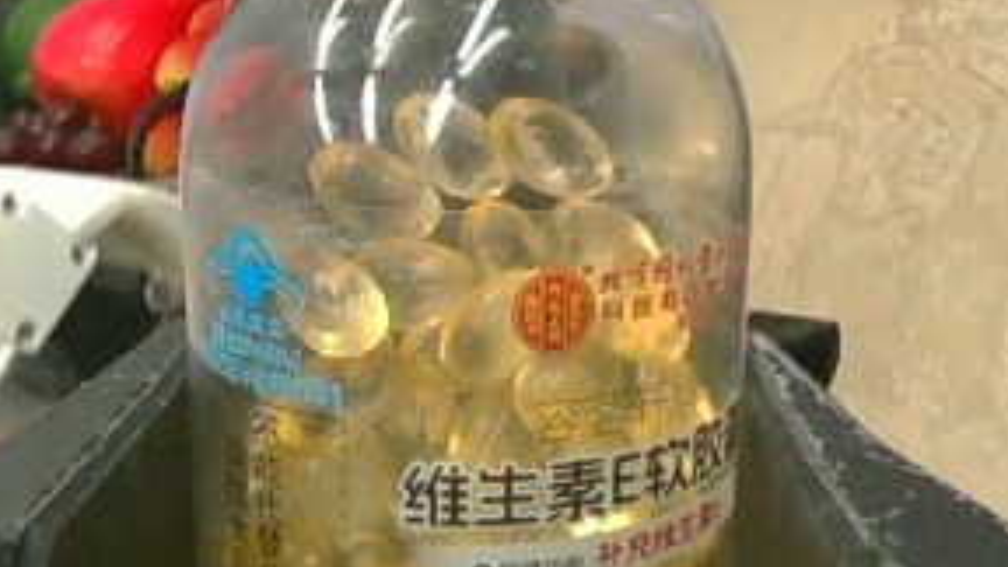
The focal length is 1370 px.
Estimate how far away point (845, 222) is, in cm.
50.8
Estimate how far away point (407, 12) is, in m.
0.11
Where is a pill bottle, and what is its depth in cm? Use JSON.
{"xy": [463, 180], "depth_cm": 10.7}
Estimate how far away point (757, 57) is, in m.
0.61
